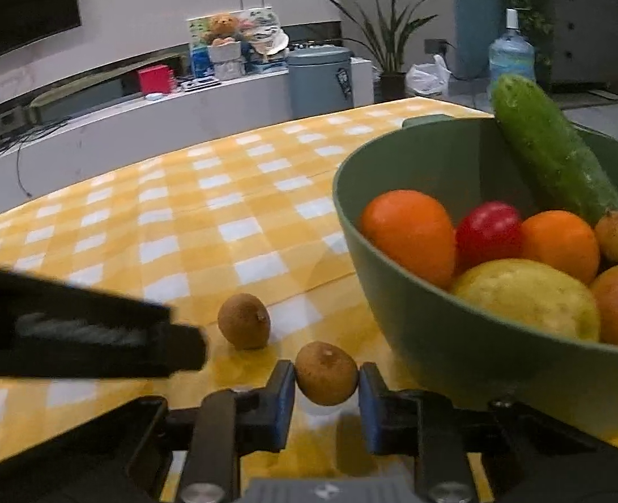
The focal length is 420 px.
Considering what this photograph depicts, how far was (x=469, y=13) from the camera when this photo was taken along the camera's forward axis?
2147 millimetres

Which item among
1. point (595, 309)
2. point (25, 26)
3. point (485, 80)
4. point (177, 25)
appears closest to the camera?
point (595, 309)

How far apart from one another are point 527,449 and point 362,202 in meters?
0.14

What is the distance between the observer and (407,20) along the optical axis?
1.99m

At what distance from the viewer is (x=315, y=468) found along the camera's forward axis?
14.8cm

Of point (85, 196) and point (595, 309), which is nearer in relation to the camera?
point (595, 309)

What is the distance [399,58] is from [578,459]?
211.9cm

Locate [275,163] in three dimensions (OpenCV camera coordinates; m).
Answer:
(-0.035, -0.091, 0.429)

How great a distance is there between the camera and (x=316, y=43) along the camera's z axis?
1918 millimetres

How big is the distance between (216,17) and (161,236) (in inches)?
66.71

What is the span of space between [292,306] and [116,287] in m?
0.13

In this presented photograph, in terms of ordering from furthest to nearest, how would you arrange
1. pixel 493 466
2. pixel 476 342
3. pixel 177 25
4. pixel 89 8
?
pixel 177 25 → pixel 89 8 → pixel 476 342 → pixel 493 466

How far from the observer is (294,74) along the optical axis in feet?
5.02

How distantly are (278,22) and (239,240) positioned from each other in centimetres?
184.3

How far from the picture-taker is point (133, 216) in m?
0.36

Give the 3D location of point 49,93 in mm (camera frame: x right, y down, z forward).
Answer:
(-1131, -697, 1504)

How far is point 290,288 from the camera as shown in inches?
9.70

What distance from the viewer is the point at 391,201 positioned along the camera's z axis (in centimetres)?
16.1

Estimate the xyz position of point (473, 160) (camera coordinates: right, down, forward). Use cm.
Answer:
(9.9, -5.6, 23.9)

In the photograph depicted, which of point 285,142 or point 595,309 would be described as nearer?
point 595,309

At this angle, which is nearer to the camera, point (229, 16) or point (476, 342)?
point (476, 342)

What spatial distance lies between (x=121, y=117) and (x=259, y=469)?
1.60 m

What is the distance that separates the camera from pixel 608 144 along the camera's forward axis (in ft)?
0.67
